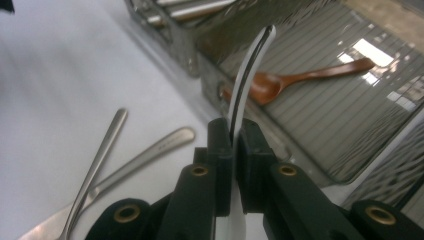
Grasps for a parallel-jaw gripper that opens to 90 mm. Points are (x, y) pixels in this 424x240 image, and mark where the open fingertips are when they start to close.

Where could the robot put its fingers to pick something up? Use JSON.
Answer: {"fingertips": [[344, 163], [368, 187]]}

